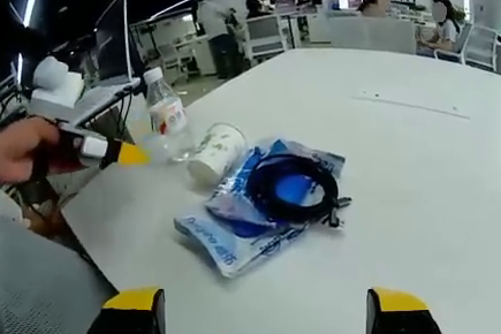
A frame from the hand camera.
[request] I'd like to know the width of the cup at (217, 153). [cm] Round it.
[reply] My estimate is 6 cm.
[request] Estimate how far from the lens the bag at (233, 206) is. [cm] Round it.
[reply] Roughly 27 cm from the viewpoint.
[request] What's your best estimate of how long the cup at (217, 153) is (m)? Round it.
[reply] Maybe 0.10 m.
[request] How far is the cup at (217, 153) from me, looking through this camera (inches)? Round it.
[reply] The depth is 13 in.
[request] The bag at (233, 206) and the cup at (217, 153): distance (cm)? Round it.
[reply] Roughly 10 cm in a straight line.
